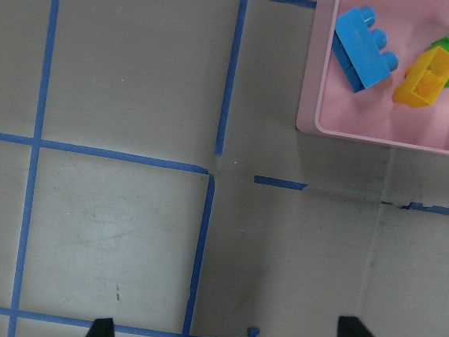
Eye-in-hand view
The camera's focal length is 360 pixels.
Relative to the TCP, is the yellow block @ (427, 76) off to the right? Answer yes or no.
Yes.
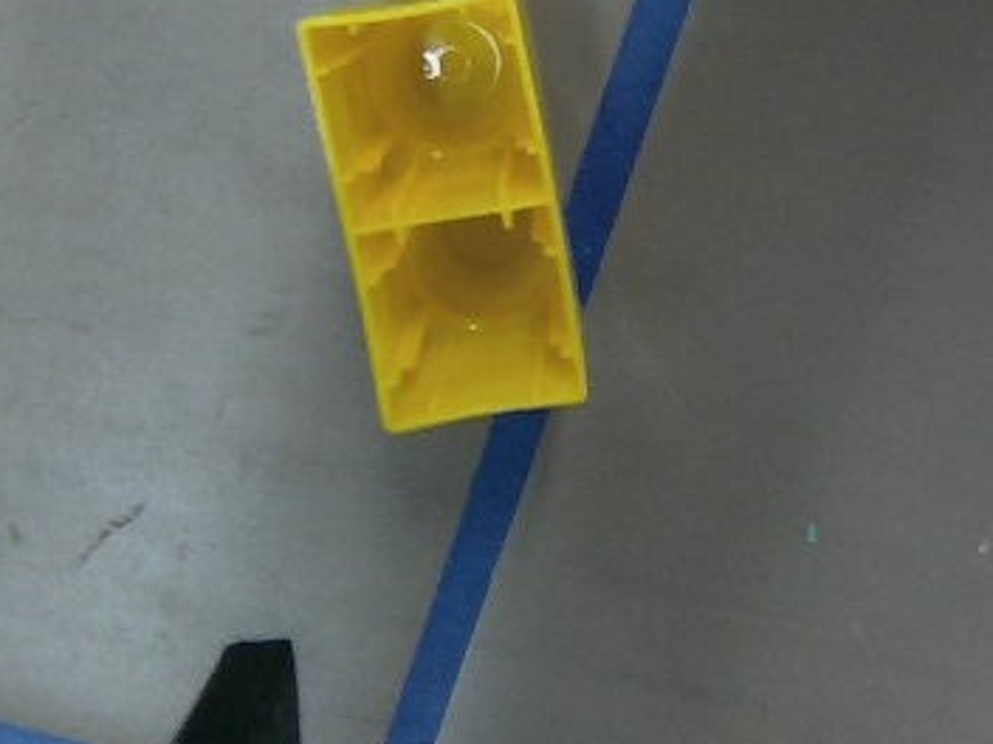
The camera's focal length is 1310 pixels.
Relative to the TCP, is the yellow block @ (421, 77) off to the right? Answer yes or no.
No.
